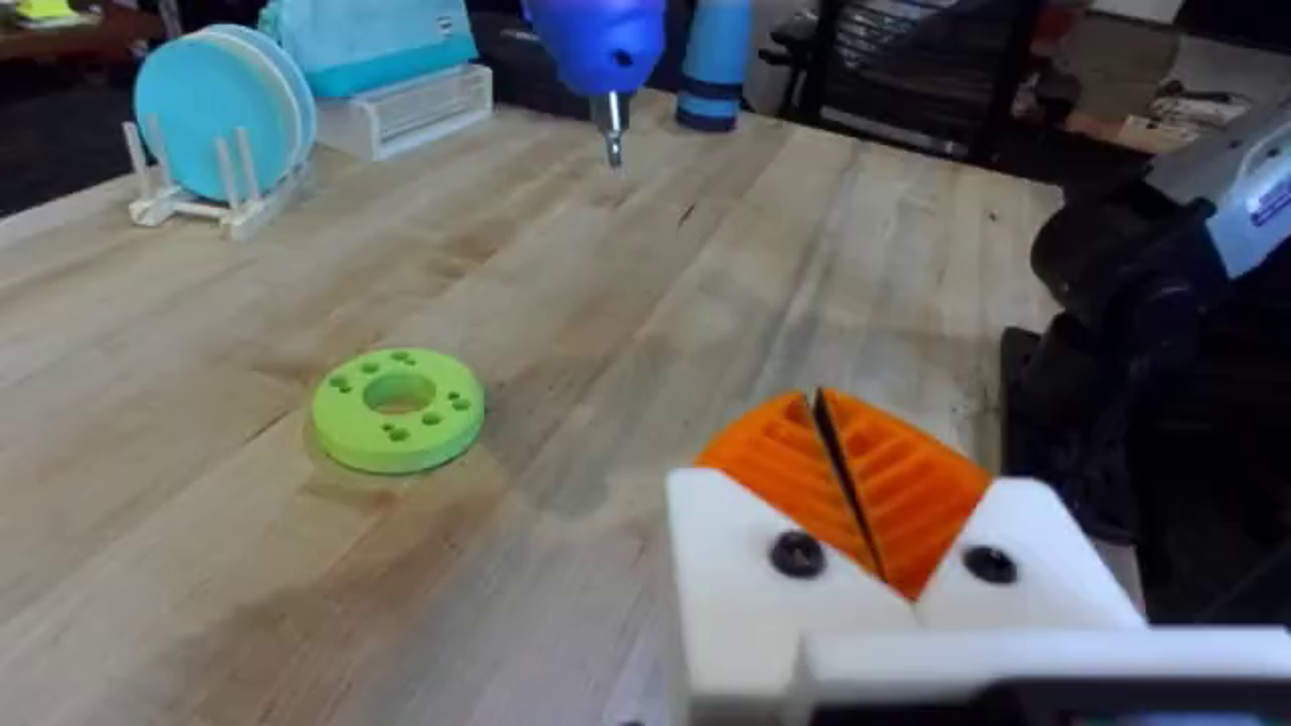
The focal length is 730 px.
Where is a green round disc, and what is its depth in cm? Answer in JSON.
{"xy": [400, 400], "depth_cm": 41.3}
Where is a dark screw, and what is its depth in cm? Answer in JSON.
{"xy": [795, 551], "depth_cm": 11.9}
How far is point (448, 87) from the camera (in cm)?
75.4
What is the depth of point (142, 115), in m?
0.55
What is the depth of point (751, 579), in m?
0.11
